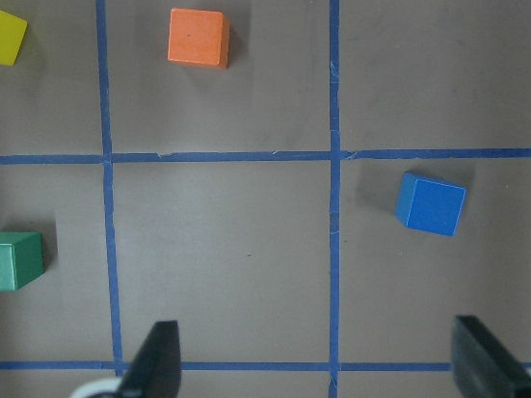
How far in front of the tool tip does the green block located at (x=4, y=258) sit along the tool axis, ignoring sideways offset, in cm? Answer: 28.2 centimeters.
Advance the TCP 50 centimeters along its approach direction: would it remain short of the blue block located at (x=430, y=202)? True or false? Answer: False.
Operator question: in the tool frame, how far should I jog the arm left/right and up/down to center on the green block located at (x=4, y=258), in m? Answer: Left 0.289 meters, down 0.066 meters.
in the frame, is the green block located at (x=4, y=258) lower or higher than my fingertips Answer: Higher.
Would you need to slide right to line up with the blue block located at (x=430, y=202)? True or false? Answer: True.
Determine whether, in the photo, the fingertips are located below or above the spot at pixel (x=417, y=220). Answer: Below.
